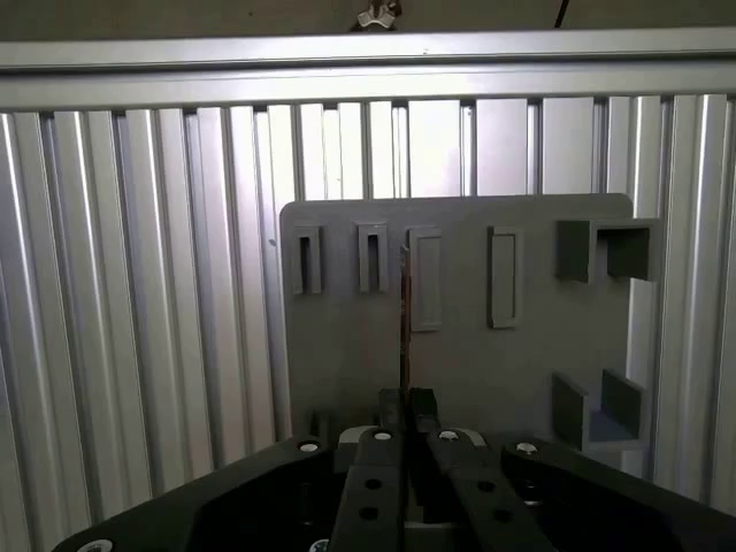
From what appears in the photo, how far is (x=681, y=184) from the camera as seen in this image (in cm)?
27.1

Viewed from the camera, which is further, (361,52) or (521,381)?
(521,381)

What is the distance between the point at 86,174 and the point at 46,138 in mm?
30

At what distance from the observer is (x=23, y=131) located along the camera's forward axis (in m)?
0.253

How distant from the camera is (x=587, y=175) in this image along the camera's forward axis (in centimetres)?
26.7

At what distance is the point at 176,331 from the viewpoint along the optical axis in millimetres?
271

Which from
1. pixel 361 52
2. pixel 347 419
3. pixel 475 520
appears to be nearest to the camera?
pixel 475 520

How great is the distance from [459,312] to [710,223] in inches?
6.47

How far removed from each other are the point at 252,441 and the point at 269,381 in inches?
1.63

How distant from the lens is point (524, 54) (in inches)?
10.11

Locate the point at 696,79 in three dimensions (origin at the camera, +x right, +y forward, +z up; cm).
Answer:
(19.2, 26.4, 11.8)

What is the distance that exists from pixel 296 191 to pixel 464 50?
124 mm

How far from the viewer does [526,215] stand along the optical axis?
0.860 ft

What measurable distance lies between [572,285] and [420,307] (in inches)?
3.68

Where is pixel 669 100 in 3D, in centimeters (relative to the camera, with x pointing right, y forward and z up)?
(17.9, 26.7, 10.7)

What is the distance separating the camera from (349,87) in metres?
0.256

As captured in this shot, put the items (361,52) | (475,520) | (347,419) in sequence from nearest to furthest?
1. (475,520)
2. (361,52)
3. (347,419)

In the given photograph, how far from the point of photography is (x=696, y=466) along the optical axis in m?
0.295

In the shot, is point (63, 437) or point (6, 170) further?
point (63, 437)

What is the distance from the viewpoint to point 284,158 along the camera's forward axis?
26.0 cm

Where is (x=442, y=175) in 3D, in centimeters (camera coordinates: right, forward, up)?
(4.3, 26.4, 6.1)

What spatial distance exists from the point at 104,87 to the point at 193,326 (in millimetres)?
143

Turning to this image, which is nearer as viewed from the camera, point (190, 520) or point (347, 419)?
point (190, 520)
